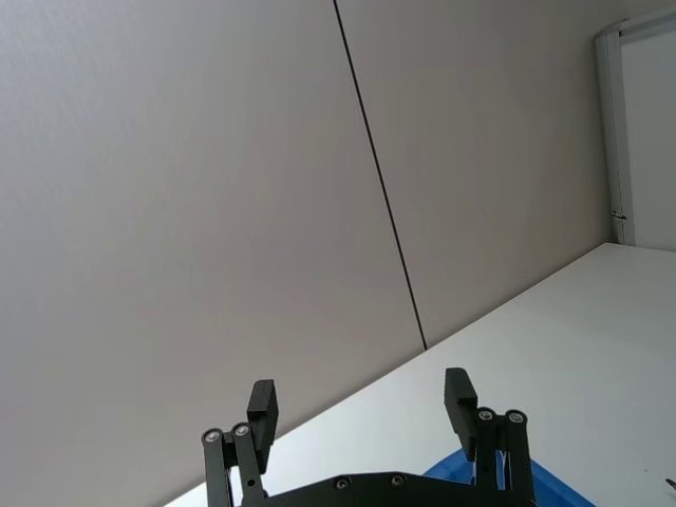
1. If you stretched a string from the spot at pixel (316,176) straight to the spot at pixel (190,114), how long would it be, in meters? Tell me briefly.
Best guess: 0.154 meters.
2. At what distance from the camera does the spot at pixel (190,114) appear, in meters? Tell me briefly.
0.426 meters, roughly.
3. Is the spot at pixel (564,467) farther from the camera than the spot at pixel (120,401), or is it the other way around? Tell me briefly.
The spot at pixel (120,401) is farther.
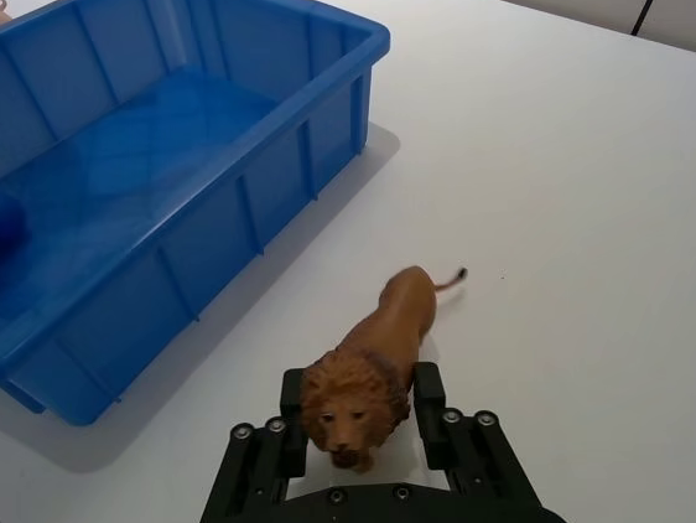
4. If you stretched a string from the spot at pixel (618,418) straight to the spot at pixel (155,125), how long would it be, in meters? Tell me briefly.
Best guess: 0.303 meters.
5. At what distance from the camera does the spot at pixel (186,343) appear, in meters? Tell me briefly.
0.221 meters, roughly.
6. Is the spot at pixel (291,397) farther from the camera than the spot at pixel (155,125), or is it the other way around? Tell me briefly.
The spot at pixel (155,125) is farther.
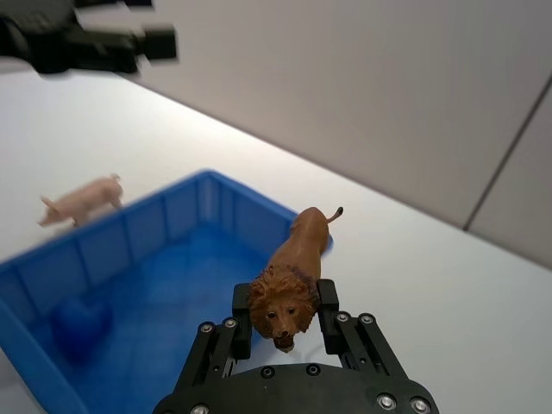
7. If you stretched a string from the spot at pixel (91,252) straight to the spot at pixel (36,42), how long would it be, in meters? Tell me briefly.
Best guess: 0.193 meters.
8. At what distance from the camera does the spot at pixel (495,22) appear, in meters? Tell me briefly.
0.370 meters, roughly.
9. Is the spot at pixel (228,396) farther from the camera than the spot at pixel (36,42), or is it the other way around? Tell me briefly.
The spot at pixel (36,42) is farther.
